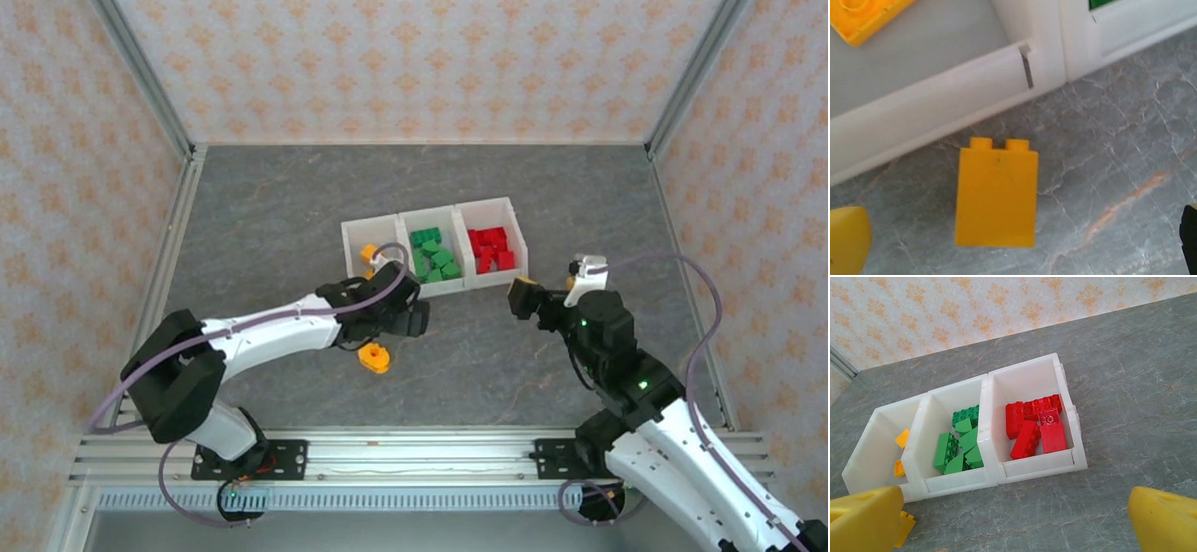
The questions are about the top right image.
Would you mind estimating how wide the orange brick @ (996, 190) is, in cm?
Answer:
3.2 cm
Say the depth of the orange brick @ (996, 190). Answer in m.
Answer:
0.129 m
